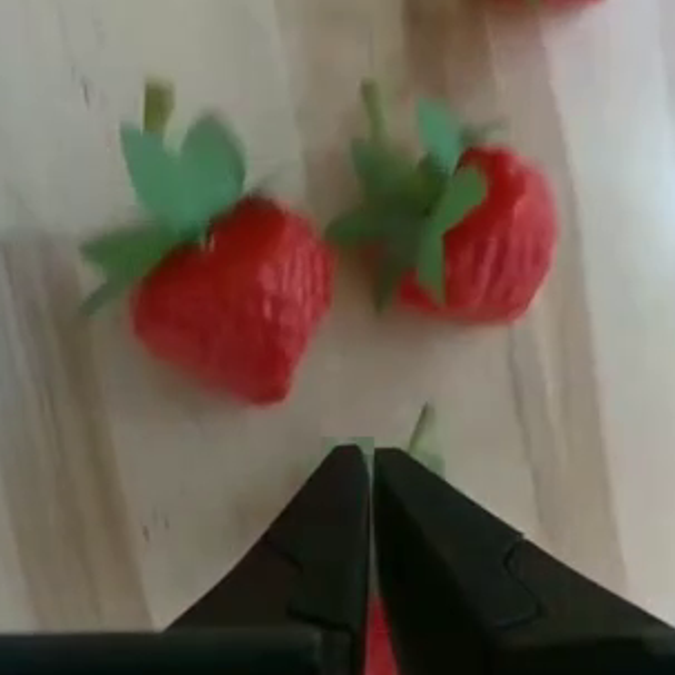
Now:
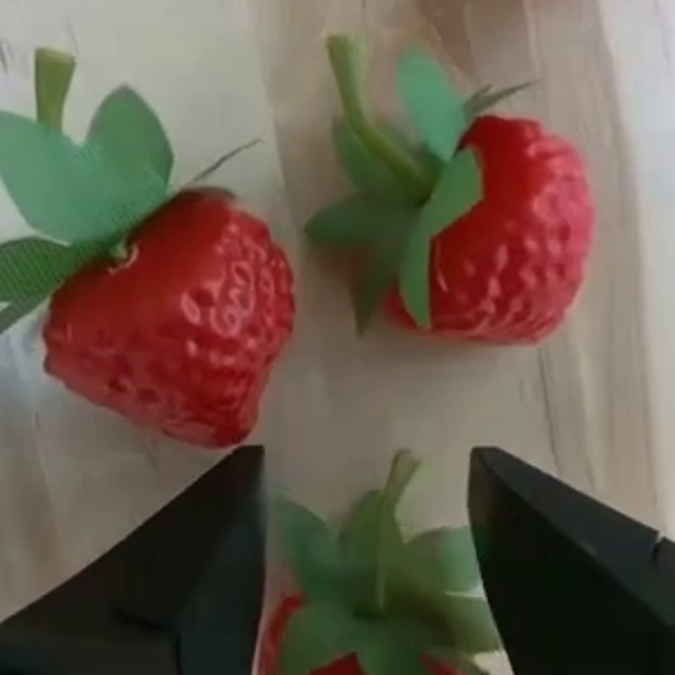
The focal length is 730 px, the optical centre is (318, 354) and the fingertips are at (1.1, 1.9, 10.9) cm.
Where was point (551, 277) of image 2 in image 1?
[528, 267]
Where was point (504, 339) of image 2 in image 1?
[490, 318]
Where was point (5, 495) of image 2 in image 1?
[77, 452]
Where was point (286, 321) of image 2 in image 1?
[327, 300]
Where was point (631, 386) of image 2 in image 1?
[580, 364]
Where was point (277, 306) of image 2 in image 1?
[323, 286]
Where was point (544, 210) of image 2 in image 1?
[523, 214]
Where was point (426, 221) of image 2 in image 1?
[436, 221]
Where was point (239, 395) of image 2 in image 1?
[294, 356]
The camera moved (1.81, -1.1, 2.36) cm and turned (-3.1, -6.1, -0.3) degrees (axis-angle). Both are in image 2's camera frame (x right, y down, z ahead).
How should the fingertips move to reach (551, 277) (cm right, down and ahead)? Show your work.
In image 1: (528, 267)
Lens distortion: small
With the camera's turn undone = (528, 267) rotated by (3.1, 6.1, 0.3) degrees = (618, 224)
Disparity in x = 618 − 551 = 67 px
Pixels from centre = 618 − 318 = 300 px
Depth = (focal length × move right − pixels from centre × move ahead) ÷ disparity = (730 × 1.81 − 300 × 2.36) ÷ 67 = (1321.3 − 708) ÷ 67 = 613.3 ÷ 67 = 9.2 cm
Right of the camera = (x − centre x) × depth ÷ focal length = (551 − 318) × 9.2 ÷ 730 = 2.9 cm
Down from the camera = (y − centre y) × depth ÷ focal length = (277 − 354) × 9.2 ÷ 730 = -1.0 cm
From the fingertips = (right, down, depth) − fingertips = (2.9, -1.0, 9.2) − (1.1, 1.9, 10.9) = (1.8, -2.9, -1.7) cm
Between the fingers? no
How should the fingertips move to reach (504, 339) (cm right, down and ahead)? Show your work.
In image 1: (490, 318)
Lens distortion: small
With the camera's turn undone = (490, 318) rotated by (3.1, 6.1, 0.3) degrees = (576, 278)
Disparity in x = 576 − 504 = 72 px
Pixels from centre = 576 − 318 = 258 px
Depth = (focal length × move right − pixels from centre × move ahead) ÷ disparity = (730 × 1.81 − 258 × 2.36) ÷ 72 = (1321.3 − 608.88) ÷ 72 = 712.42 ÷ 72 = 9.9 cm
Right of the camera = (x − centre x) × depth ÷ focal length = (504 − 318) × 9.9 ÷ 730 = 2.5 cm
Down from the camera = (y − centre y) × depth ÷ focal length = (339 − 354) × 9.9 ÷ 730 = -0.2 cm
From the fingertips = (right, down, depth) − fingertips = (2.5, -0.2, 9.9) − (1.1, 1.9, 10.9) = (1.4, -2.1, -1.0) cm
Between the fingers? no
